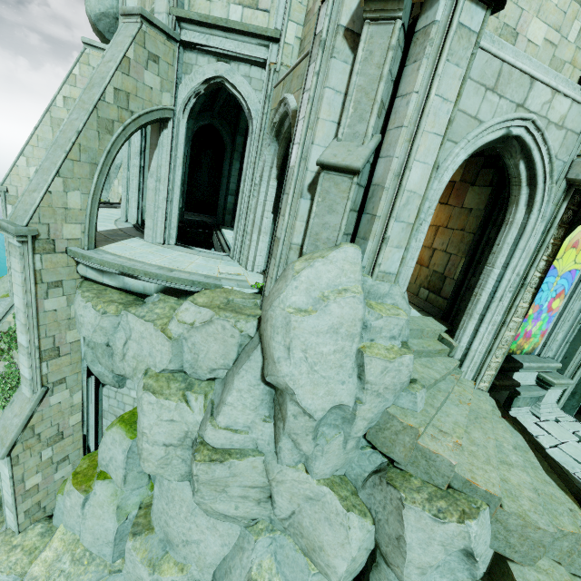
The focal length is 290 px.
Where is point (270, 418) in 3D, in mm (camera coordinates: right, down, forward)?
(-415, 2731, 6176)

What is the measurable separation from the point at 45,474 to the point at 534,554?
13312 mm

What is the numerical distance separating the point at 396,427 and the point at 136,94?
426 inches

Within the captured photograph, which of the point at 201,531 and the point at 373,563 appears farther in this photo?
the point at 201,531

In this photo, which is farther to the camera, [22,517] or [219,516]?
[22,517]

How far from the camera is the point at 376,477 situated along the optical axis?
5559 millimetres

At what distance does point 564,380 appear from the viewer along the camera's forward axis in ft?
29.3

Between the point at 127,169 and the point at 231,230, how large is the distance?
669 centimetres

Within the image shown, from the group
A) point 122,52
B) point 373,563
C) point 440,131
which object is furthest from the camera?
point 122,52

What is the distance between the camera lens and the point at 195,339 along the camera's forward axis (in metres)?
6.79

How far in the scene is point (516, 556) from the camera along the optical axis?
4707 mm

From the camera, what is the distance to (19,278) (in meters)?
7.52

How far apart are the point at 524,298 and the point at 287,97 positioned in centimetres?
744

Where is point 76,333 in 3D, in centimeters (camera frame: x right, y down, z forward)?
(-673, 136, 914)

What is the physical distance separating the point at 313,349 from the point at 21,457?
34.1 ft

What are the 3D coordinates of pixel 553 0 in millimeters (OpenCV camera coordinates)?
(4714, -5203, 5211)

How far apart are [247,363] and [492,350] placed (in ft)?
20.3

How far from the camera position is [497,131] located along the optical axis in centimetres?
541

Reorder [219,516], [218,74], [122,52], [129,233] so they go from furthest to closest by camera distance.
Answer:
[129,233] > [218,74] > [122,52] > [219,516]

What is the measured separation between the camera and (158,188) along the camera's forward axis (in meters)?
10.2

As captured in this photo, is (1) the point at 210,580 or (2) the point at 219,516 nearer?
(2) the point at 219,516

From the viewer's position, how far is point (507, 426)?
23.3ft

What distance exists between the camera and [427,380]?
6363 mm
